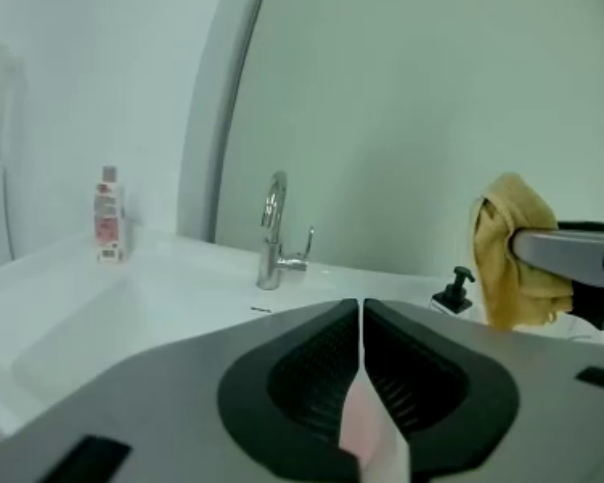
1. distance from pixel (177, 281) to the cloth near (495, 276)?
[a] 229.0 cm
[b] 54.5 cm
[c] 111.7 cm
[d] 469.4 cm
b
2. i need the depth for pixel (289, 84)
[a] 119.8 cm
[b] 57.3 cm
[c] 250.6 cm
b
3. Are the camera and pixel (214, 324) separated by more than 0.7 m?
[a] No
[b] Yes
a
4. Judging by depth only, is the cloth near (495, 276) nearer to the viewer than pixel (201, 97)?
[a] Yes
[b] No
a
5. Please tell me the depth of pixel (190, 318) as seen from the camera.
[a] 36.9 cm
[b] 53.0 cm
b
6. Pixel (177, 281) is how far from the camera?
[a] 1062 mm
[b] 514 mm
b
